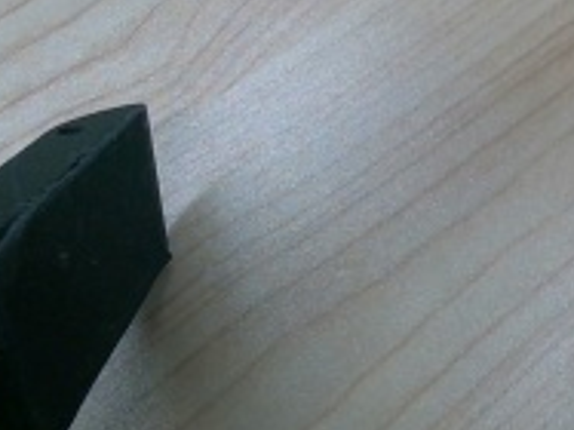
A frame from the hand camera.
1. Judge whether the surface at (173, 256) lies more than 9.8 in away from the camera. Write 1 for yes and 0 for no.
0
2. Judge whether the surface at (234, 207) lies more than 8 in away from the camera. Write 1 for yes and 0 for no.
0
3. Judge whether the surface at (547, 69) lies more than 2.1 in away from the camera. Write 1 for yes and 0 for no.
1
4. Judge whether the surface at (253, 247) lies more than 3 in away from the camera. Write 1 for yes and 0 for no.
1
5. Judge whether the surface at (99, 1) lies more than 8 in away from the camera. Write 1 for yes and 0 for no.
0
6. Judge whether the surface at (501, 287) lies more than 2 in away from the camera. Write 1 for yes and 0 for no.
1
